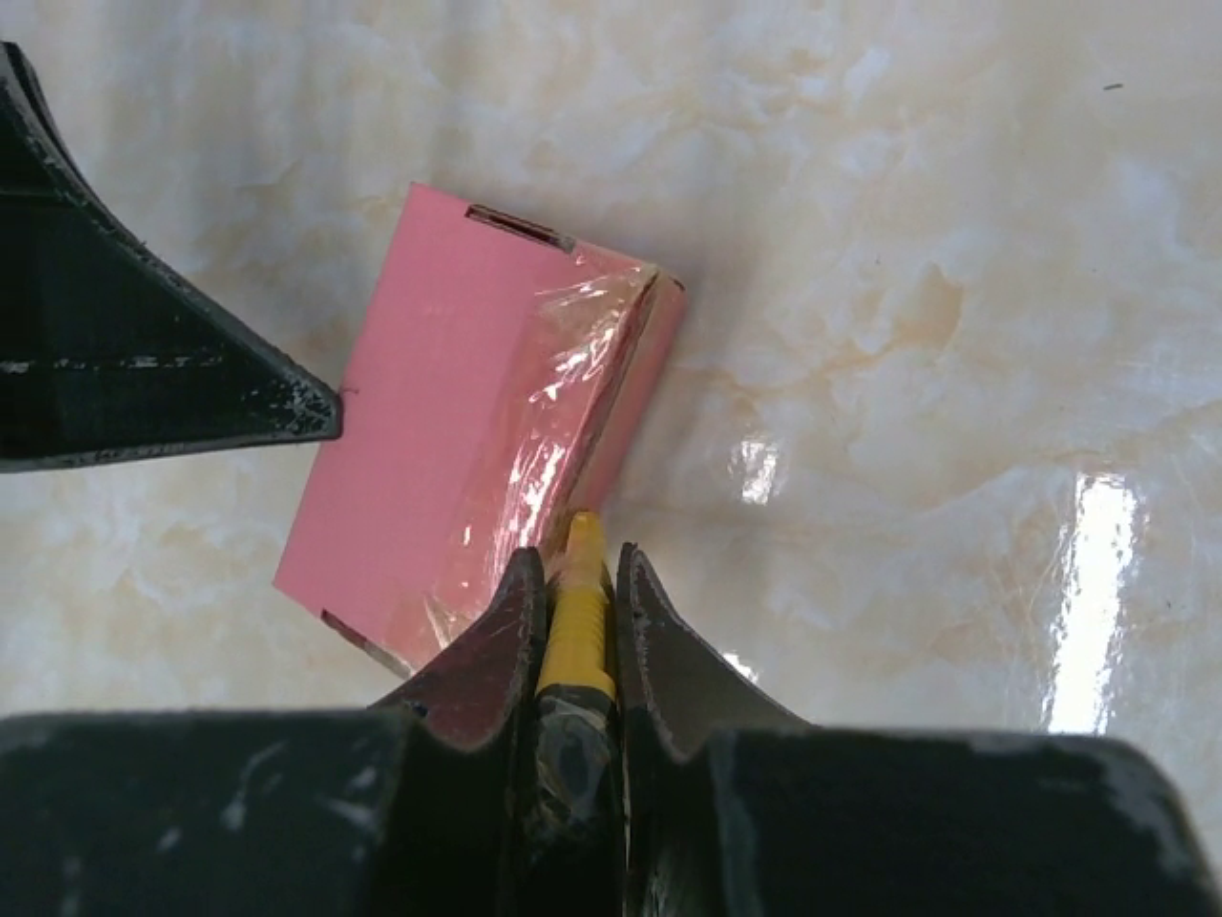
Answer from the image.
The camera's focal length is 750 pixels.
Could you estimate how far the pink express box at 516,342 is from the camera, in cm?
The camera is 19.1 centimeters from the pink express box at 516,342.
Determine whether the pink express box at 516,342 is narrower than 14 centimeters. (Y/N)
Y
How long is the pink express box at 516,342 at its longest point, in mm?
It measures roughly 123 millimeters.
